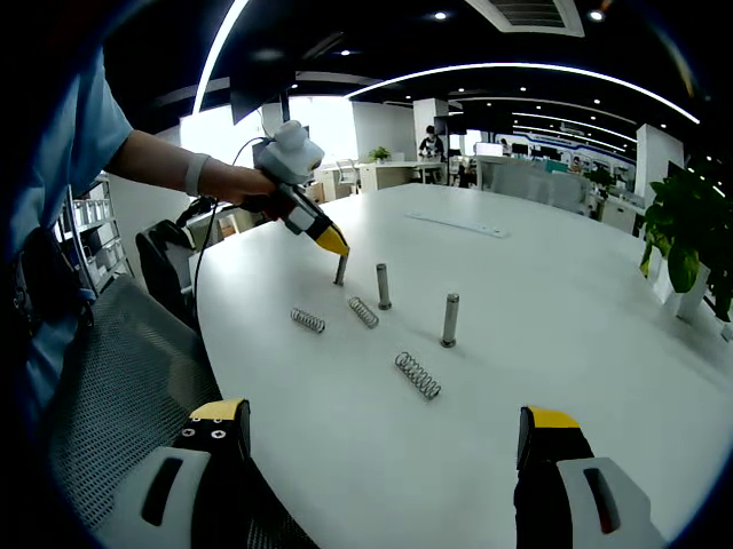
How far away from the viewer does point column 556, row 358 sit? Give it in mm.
I'd estimate 200 mm.
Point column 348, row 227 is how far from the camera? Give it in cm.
The camera is 62.5 cm from point column 348, row 227.
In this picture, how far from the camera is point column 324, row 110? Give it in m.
About 3.664 m.
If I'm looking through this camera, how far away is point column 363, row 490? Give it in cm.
That's 12.6 cm.
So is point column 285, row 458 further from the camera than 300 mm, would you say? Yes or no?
No
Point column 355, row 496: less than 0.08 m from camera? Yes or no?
No
